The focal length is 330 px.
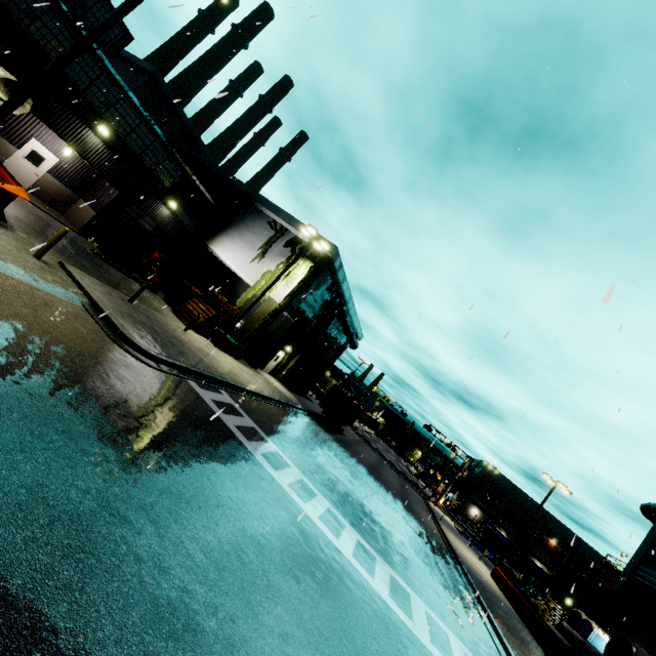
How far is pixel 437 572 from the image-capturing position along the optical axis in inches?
627

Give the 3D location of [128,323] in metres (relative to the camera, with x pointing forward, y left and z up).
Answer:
(11.56, 7.03, 0.16)

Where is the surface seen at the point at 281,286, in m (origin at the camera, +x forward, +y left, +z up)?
(23.53, 3.35, 2.98)

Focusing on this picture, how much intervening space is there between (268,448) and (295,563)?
5.61 metres

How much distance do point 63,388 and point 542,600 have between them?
48.7 m

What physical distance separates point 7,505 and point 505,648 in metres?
17.7

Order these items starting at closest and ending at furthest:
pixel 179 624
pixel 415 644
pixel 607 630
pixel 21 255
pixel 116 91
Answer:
pixel 179 624 < pixel 415 644 < pixel 21 255 < pixel 116 91 < pixel 607 630

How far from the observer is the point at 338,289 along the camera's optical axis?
2952 cm

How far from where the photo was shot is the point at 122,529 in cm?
450

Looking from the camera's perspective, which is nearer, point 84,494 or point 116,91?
point 84,494

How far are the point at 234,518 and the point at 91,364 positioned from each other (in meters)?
4.85

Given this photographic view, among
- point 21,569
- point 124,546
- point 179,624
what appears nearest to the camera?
point 21,569

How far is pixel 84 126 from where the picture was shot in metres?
16.9

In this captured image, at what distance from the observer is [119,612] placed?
11.7 ft

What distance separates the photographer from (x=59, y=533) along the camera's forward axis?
12.5ft

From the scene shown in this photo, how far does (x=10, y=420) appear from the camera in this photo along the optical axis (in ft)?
15.2

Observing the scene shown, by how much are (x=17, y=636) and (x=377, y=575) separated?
9596mm

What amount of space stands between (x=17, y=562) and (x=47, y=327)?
605 cm

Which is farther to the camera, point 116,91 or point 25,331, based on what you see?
point 116,91

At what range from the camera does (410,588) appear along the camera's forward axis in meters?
11.1

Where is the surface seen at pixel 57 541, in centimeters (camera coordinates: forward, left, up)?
(371, 306, -242)

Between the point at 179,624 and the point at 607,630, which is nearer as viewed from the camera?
the point at 179,624

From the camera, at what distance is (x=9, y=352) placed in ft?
19.3
